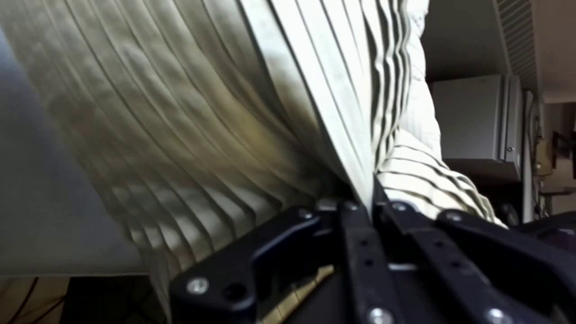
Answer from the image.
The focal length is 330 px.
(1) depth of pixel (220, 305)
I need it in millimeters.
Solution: 83 mm
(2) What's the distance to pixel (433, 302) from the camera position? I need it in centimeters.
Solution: 8.3 cm
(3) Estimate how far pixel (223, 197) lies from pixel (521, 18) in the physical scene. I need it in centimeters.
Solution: 155.3 cm
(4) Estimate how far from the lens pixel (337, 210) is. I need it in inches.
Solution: 5.0 in
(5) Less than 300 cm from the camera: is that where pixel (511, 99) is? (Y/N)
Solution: Y
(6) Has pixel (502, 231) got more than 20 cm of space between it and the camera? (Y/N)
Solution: N
